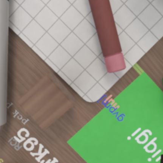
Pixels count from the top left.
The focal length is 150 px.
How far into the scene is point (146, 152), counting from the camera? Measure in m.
approximately 0.132 m
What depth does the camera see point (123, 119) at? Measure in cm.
approximately 12.8 cm
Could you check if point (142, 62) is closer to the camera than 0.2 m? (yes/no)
yes
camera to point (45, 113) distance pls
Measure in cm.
approximately 9.8 cm
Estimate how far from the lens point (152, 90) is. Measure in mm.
approximately 127 mm
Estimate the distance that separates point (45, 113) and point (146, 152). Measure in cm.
approximately 9.3 cm
